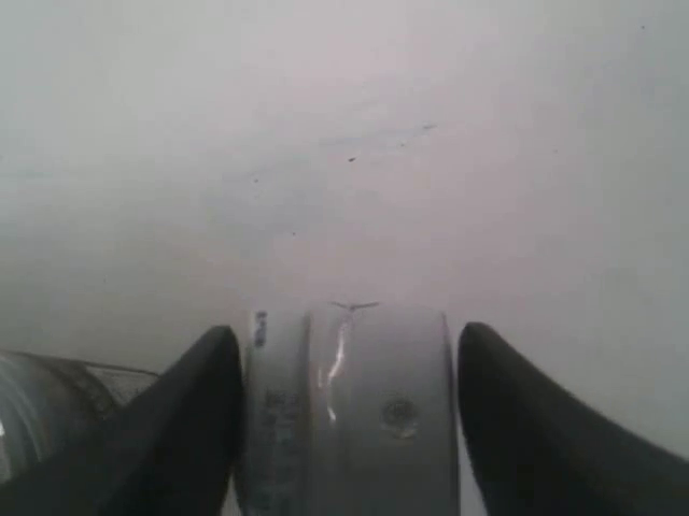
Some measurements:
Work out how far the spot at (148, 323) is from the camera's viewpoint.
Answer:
Roughly 21.7 cm.
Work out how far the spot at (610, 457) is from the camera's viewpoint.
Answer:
Roughly 7.1 cm.
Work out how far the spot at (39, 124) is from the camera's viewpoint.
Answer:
Roughly 25.0 cm.
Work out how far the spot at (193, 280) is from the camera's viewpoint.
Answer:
Roughly 22.2 cm.
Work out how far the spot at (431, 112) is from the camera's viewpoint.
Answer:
Roughly 24.1 cm.
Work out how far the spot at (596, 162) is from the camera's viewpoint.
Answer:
Roughly 22.9 cm.
